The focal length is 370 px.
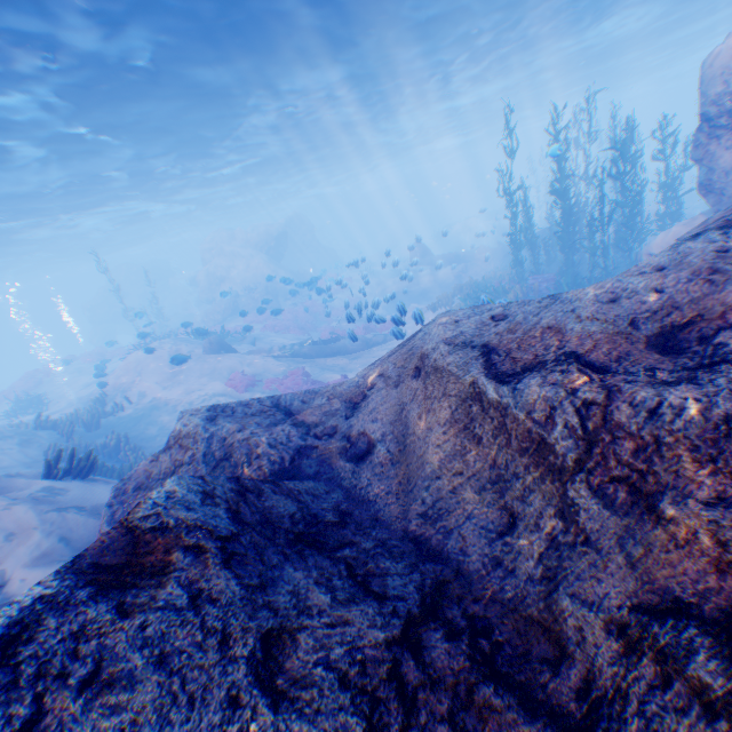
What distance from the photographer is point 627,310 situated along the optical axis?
3.69m

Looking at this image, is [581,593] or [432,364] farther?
[432,364]

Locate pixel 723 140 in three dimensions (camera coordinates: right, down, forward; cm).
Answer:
(908, -574, 930)

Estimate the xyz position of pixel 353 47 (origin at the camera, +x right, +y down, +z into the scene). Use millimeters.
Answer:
(-507, -13449, 15453)

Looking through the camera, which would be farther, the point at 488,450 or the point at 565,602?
the point at 488,450

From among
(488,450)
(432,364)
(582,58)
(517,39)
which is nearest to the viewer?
(488,450)

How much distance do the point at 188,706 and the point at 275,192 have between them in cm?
4917

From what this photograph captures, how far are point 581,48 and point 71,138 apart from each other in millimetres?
31166

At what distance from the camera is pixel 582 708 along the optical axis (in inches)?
85.0

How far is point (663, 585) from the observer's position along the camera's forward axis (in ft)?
7.47

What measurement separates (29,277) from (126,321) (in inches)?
770

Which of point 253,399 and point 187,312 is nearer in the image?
point 253,399

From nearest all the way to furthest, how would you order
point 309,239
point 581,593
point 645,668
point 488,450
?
point 645,668, point 581,593, point 488,450, point 309,239

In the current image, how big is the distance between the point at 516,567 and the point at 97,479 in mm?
8949

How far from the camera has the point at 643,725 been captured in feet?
6.26

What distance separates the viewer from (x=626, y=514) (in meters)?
2.74

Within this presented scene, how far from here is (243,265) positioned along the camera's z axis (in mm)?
34188

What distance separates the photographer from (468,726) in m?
2.19

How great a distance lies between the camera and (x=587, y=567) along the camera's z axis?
8.89 ft

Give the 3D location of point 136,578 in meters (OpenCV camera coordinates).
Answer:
(-1.56, 1.44, 2.48)

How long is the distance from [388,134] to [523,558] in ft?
121

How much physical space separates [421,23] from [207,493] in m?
19.8

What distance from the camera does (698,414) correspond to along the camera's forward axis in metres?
2.63
